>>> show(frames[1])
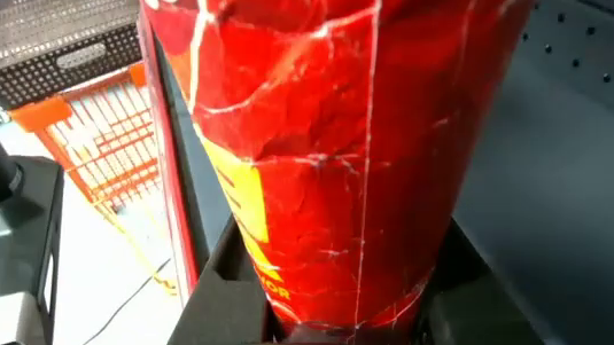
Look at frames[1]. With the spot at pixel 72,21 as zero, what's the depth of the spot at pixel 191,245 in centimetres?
-61.1 cm
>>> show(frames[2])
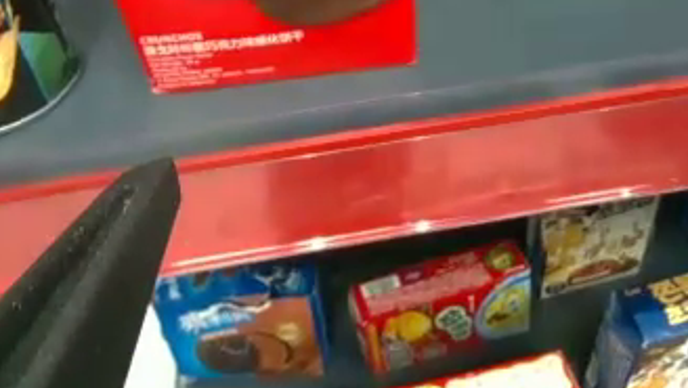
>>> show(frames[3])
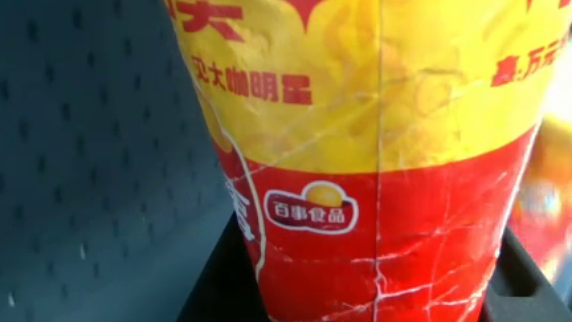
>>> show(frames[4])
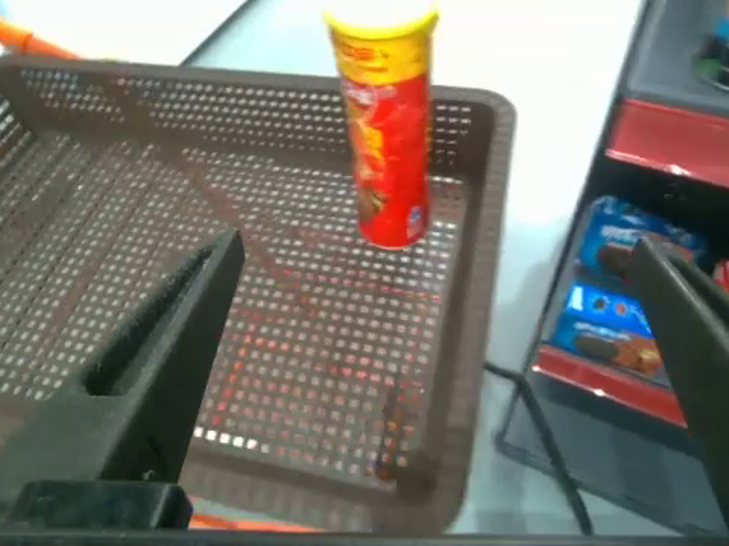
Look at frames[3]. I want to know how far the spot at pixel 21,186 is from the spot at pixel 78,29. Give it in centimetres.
9.8 cm
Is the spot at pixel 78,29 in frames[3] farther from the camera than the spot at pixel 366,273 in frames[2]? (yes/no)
No
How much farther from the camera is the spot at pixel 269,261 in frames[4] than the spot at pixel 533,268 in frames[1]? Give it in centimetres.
22.3 cm
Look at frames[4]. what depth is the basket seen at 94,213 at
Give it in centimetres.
48.7 cm
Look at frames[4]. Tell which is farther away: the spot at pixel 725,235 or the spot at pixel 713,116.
The spot at pixel 725,235
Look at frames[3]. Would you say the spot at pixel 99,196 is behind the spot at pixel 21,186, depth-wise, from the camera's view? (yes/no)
Yes
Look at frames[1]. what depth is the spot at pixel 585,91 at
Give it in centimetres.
28.5 cm
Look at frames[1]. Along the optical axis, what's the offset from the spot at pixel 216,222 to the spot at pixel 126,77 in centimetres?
43.7 cm
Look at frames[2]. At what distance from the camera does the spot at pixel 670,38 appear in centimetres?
24.1 cm
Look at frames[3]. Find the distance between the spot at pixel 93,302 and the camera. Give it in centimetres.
32.4 cm
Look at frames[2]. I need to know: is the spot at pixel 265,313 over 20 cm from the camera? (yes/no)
Yes
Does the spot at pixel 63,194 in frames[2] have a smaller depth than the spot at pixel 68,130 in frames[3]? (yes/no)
Yes
